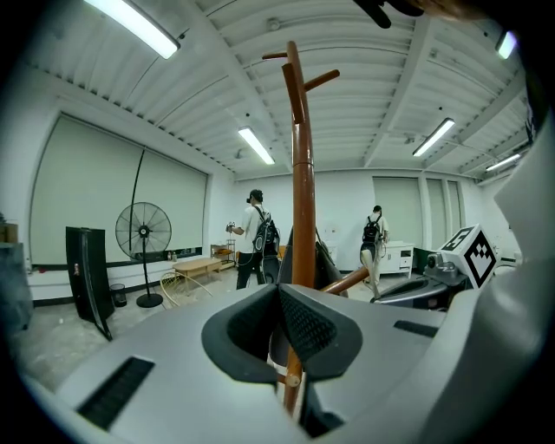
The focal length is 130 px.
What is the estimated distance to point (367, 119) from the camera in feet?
6.019

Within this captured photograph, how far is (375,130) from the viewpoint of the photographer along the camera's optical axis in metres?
2.062

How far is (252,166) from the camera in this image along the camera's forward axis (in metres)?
4.212

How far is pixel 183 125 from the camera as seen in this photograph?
80.03 inches

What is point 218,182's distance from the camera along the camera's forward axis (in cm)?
400.1

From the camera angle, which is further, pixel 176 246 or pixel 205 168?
pixel 205 168

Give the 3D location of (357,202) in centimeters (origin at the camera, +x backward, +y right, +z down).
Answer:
(-346.8, 227.2, -49.1)

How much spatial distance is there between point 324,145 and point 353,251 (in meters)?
2.954

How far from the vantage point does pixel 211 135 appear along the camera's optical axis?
2.519m

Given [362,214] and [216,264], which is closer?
[216,264]

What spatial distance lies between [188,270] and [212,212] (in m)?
2.138

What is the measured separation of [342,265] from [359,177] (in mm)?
2674

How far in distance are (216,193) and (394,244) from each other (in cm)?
536.1

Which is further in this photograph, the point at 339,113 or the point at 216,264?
the point at 216,264

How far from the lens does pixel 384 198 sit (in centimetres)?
333.2

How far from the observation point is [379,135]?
6.624 feet

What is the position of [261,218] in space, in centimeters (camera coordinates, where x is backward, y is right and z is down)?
(-176.5, -24.2, -0.6)
